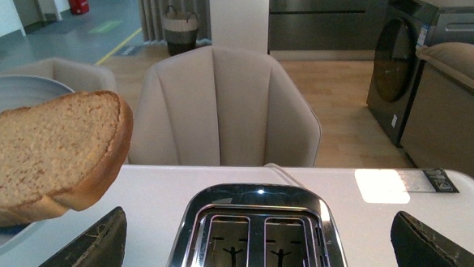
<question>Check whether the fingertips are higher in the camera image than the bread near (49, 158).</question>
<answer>no</answer>
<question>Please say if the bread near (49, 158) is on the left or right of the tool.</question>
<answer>left</answer>
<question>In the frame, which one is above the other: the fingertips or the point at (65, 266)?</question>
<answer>the fingertips</answer>
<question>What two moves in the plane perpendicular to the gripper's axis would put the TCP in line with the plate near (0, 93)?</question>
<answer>22.7cm to the left, 3.7cm down</answer>
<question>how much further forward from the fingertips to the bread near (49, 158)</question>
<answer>10.6cm</answer>
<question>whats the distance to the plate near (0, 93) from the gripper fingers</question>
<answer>31.2cm</answer>
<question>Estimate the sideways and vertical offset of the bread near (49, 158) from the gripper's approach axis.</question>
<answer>13.1cm to the left, 4.4cm down</answer>
